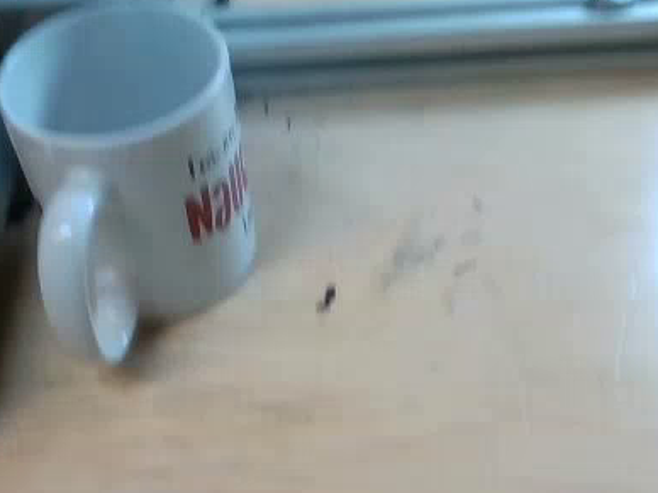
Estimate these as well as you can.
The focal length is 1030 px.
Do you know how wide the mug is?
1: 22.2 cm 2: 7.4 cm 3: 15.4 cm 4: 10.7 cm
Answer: 2
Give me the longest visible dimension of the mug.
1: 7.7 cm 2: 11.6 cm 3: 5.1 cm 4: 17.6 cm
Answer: 2
